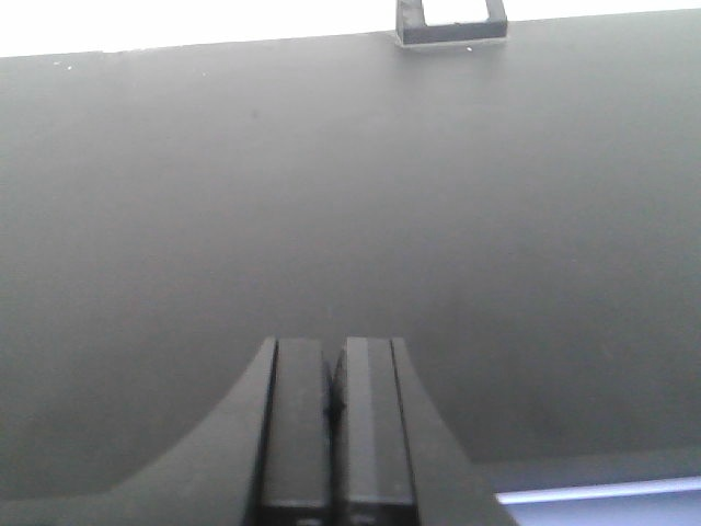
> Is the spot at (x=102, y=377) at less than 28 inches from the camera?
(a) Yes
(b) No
(a)
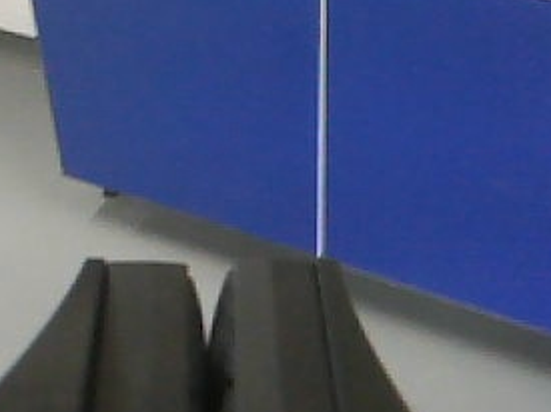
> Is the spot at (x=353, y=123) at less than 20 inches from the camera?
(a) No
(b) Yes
(a)
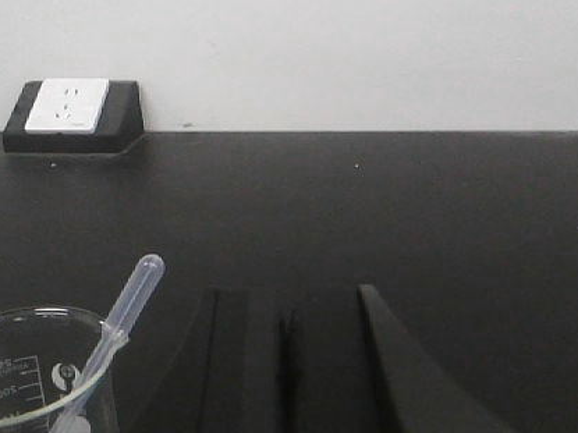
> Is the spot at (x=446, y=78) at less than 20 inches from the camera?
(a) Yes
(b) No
(b)
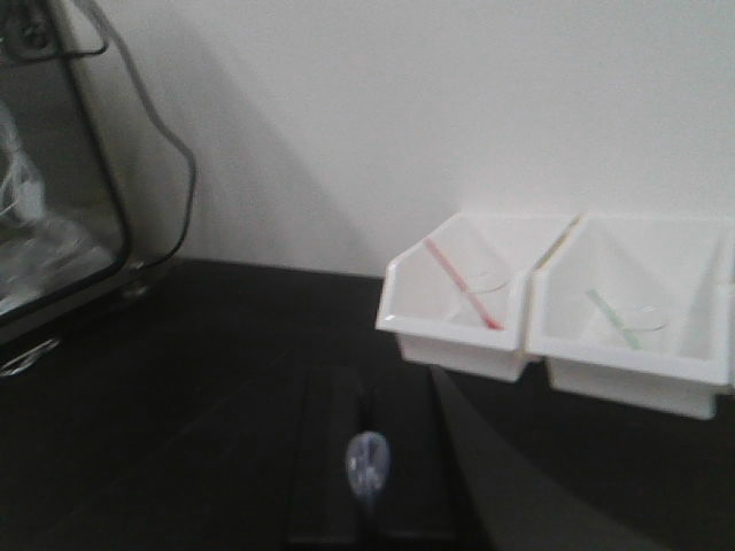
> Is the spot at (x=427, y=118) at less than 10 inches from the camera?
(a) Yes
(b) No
(b)
